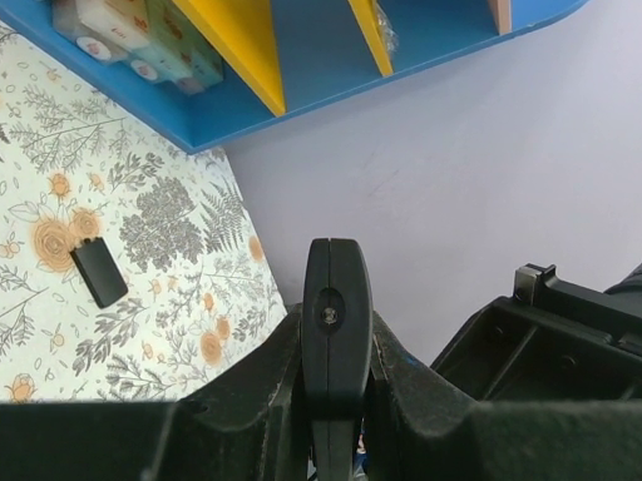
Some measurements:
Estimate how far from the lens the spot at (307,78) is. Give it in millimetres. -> Approx. 595mm
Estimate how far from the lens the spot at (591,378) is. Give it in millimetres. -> Approx. 169mm
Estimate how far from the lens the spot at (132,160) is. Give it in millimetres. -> Approx. 528mm
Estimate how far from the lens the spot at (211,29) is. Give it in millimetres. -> Approx. 458mm
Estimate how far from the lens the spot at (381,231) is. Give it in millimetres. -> Approx. 779mm
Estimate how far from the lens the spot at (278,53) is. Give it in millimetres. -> Approx. 624mm
